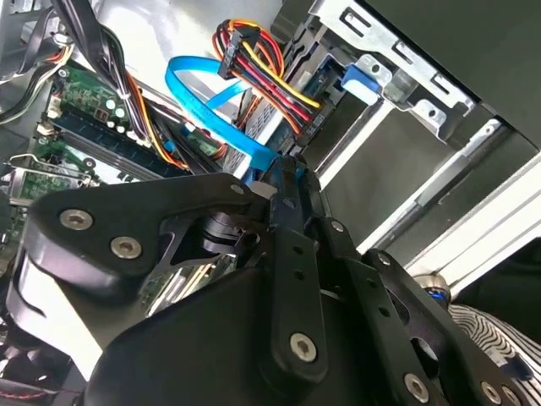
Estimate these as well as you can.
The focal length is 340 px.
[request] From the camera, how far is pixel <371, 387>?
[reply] ~6.9 cm
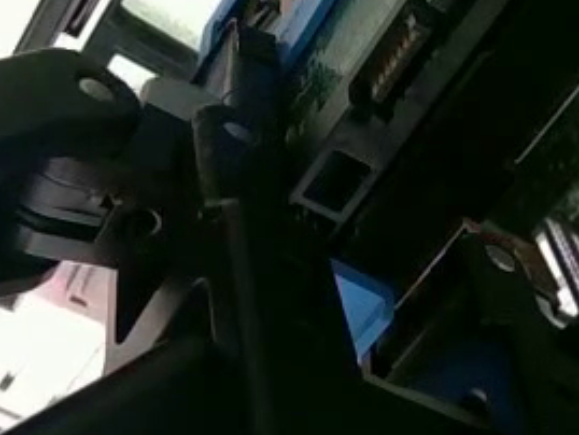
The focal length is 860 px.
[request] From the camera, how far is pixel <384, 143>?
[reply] ~12.2 cm
